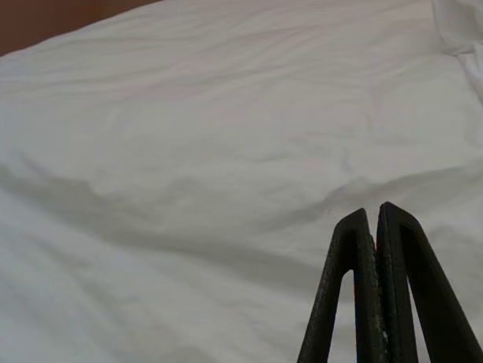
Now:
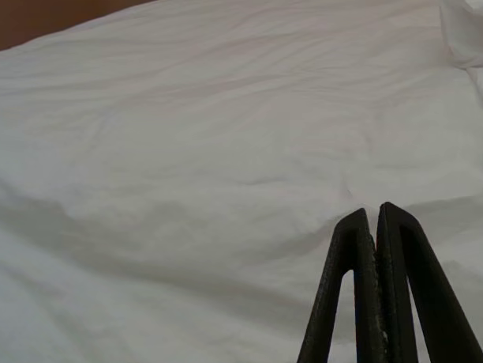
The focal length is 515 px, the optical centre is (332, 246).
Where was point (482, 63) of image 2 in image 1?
[471, 49]
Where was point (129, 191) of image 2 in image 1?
[150, 170]
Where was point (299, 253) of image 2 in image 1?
[306, 221]
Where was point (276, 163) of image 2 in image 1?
[283, 142]
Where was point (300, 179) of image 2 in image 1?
[305, 156]
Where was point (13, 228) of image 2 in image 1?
[45, 207]
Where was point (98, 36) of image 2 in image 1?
[109, 35]
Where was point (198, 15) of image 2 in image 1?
[203, 13]
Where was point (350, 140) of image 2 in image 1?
[349, 120]
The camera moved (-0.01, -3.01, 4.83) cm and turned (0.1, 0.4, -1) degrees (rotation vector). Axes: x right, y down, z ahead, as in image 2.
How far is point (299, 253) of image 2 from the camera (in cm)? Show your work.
Same point in image 1: (306, 221)
Lens distortion: small
Corrected for the turn = (306, 221) rotated by (-0.1, -0.4, 1) degrees = (303, 221)
Shift in y = 221 − 253 = -32 px
Pixels from centre = 221 − 246 = -25 px
Depth = (focal length × move down − pixels from centre × move ahead) ÷ shift = (515 × (-3.01) − (-25) × 4.83) ÷ (-32) = (-1550.15 − (-120.75)) ÷ (-32) = -1429.4 ÷ (-32) = 44.7 cm
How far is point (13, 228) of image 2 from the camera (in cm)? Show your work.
Same point in image 1: (45, 207)
Lens distortion: small
Corrected for the turn = (45, 207) rotated by (-0.1, -0.4, 1) degrees = (41, 203)
Shift in x = 41 − 13 = 28 px
Pixels from centre = 41 − 332 = -291 px
Depth = (focal length × move right − pixels from centre × move ahead) ÷ shift = (515 × (-0.01) − (-291) × 4.83) ÷ 28 = (-5.15 − (-1405.53)) ÷ 28 = 1400.38 ÷ 28 = 50.0 cm
